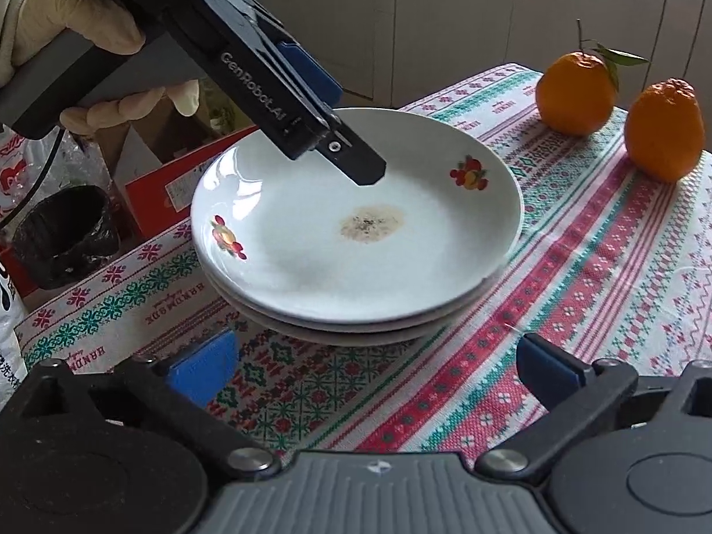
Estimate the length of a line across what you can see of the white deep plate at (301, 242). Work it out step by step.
Physical size ~ 17.3 cm
Opposite edges: (191, 216), (521, 216)
Apparent size = 521 - 191 = 330 px
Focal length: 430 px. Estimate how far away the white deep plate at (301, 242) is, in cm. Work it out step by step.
Depth = focal length * physical size / apparent size = 430 * 17.3 / 330 = 22.5 cm
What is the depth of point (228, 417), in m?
0.179
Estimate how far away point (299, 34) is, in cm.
148.5
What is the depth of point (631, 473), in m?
0.047
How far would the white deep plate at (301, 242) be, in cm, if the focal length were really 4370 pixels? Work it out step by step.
Depth = focal length * physical size / apparent size = 4370 * 17.3 / 330 = 229.1 cm
